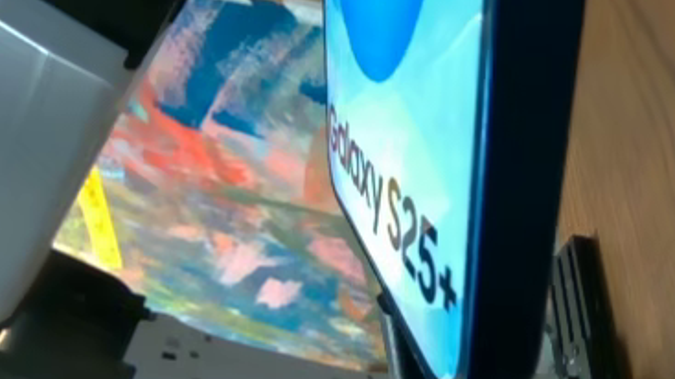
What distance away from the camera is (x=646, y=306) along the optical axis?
430mm

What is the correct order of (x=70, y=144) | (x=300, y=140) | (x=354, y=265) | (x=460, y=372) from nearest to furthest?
(x=460, y=372) < (x=70, y=144) < (x=300, y=140) < (x=354, y=265)

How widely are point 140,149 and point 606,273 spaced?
2.731 feet

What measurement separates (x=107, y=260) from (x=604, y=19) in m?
1.144

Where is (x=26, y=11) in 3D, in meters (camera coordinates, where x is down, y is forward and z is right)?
(-0.063, 0.232, -0.111)

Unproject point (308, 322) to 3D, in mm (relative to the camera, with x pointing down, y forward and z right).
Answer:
(336, 1501, -70)

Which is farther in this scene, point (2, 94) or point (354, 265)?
point (354, 265)

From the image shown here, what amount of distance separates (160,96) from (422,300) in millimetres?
976

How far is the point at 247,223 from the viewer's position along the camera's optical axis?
1.210 meters

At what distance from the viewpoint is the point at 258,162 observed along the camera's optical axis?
3.518 ft

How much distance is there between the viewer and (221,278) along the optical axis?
138.0 centimetres

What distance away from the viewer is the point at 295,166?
3.510 feet

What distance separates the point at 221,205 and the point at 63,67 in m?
0.949

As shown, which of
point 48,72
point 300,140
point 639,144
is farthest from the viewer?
point 300,140

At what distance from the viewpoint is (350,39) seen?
0.092 metres

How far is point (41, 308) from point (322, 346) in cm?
129.5

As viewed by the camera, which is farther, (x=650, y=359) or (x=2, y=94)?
(x=650, y=359)

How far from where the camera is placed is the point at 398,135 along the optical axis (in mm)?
67

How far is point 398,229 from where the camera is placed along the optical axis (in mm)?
69

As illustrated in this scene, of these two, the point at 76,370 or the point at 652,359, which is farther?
the point at 652,359

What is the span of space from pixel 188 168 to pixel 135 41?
0.883 m

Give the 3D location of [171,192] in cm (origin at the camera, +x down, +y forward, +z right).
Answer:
(0.7, 116.0, -30.5)

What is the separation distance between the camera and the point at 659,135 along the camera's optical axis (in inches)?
18.01
